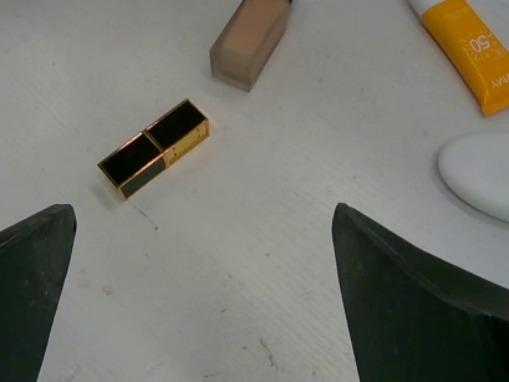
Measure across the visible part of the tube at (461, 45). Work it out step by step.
Actual span ≈ 3.3 cm
Opposite edges: (447, 55), (488, 28)
Span in the image = √((488 - 447)² + (55 - 28)²) = 49 px
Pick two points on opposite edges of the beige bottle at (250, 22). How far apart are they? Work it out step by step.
Actual span ≈ 3.7 cm
Opposite edges: (234, 13), (279, 39)
Span in the image = √((279 - 234)² + (39 - 13)²) = 52 px
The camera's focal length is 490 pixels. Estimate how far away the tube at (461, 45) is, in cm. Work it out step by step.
Depth = focal length · actual span / span in the image = 490 · 3.3 / 49 = 33.0 cm
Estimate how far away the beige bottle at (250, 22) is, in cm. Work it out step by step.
Depth = focal length · actual span / span in the image = 490 · 3.7 / 52 = 34.9 cm
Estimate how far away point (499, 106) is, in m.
0.334
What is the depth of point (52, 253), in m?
0.133
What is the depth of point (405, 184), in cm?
32.0
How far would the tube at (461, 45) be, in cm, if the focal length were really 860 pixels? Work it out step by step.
Depth = focal length · actual span / span in the image = 860 · 3.3 / 49 = 57.9 cm
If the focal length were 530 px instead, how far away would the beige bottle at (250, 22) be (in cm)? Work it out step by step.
Depth = focal length · actual span / span in the image = 530 · 3.7 / 52 = 37.7 cm
